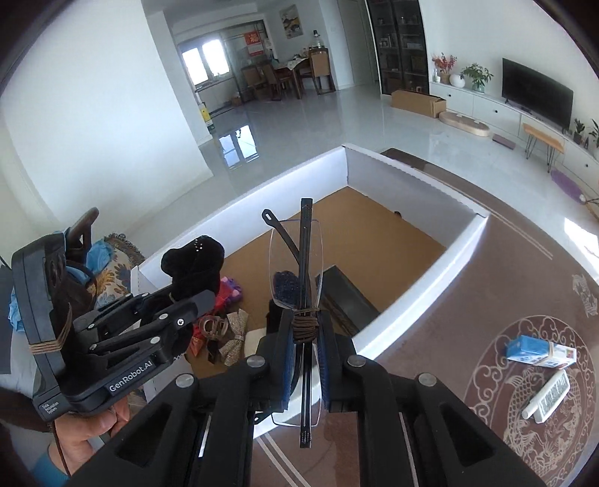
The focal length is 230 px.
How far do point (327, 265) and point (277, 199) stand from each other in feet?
0.523

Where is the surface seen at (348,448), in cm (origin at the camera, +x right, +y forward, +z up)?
(5.2, 19.5, -22.1)

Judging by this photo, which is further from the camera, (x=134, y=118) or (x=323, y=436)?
(x=134, y=118)

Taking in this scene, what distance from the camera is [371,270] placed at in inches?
13.95

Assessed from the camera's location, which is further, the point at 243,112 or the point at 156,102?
the point at 243,112

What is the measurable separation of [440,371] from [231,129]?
358.6cm

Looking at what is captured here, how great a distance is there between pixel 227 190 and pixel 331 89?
324.9 cm

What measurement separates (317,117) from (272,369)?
2952 millimetres

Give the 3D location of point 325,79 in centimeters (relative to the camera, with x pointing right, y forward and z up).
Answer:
(40.4, 329.6, 324.3)

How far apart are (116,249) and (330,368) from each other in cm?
110.1

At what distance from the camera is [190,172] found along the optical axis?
5.741 ft

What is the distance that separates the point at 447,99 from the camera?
185.1 cm

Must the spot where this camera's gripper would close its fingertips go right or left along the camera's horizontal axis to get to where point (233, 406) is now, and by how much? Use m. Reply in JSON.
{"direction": "left", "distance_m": 0.022}

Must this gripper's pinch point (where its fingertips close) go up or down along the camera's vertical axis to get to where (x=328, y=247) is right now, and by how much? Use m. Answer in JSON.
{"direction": "up", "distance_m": 0.052}

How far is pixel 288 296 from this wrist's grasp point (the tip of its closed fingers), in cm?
2.2

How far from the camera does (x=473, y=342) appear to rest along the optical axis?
23.4 centimetres

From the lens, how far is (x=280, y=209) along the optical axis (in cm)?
44.4

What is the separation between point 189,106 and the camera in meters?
2.374

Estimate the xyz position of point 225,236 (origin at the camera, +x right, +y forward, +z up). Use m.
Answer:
(-0.146, 0.410, 0.038)

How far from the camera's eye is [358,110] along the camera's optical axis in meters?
2.427

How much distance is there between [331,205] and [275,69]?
13.944 ft

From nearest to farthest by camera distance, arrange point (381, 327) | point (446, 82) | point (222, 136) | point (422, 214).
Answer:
point (381, 327) < point (422, 214) < point (446, 82) < point (222, 136)

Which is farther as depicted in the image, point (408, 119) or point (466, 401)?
point (408, 119)

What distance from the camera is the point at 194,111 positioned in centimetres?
246.7

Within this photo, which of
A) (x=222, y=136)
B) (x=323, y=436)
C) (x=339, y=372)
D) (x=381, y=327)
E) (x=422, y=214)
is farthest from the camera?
(x=222, y=136)

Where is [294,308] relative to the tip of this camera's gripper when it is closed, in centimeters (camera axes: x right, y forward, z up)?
(-0.7, 1.1, 0.5)

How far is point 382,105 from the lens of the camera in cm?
246.1
